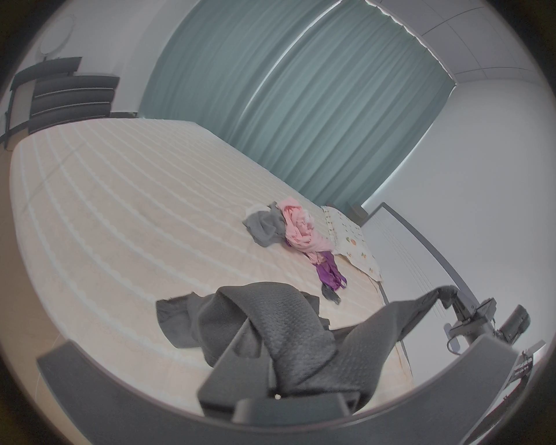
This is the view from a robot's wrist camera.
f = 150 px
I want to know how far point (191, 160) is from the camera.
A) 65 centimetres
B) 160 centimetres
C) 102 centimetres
A
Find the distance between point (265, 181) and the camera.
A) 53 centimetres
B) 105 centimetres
B
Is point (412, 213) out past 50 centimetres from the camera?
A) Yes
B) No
A
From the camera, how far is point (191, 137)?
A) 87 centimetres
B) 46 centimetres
A
